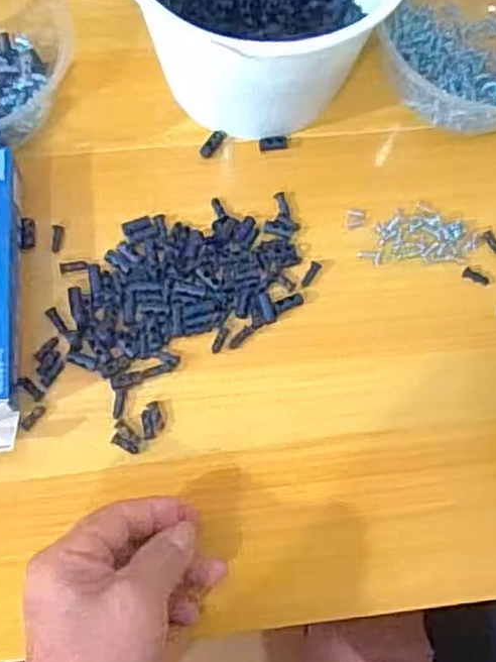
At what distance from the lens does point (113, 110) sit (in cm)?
47.4

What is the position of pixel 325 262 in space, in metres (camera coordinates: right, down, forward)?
(0.048, -0.042, 0.441)

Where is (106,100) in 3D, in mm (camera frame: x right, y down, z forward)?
(-94, -153, 476)

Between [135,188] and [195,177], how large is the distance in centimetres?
3.8

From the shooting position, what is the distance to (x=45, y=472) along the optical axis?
0.400 metres

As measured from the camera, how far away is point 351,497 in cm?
39.9

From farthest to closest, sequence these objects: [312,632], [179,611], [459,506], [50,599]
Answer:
[312,632] → [459,506] → [179,611] → [50,599]

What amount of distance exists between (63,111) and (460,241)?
270 mm

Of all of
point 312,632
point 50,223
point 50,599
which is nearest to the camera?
point 50,599

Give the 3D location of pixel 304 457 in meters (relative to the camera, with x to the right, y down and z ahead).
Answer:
(0.033, 0.072, 0.405)

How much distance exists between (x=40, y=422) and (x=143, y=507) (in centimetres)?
8.6

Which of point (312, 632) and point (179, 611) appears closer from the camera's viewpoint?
point (179, 611)

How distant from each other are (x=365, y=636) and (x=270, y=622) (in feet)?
1.622

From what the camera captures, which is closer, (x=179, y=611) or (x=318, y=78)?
(x=179, y=611)

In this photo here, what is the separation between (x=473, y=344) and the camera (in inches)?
16.86

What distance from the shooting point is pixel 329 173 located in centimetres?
46.3

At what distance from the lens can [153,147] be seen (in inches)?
18.32

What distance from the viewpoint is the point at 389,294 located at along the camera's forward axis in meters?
0.435

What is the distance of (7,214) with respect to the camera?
0.415 m

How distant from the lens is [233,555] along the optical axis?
0.389 meters

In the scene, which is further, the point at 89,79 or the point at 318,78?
the point at 89,79

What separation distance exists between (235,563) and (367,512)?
7.9 centimetres

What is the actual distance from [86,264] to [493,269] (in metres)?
0.252
